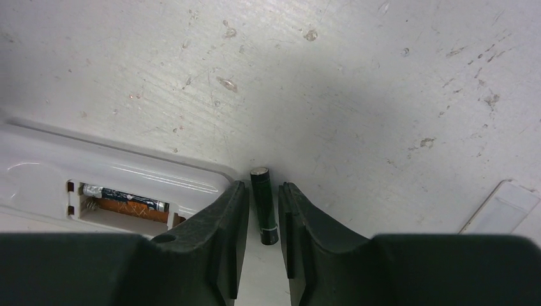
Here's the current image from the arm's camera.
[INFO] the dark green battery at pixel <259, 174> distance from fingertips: 1 cm
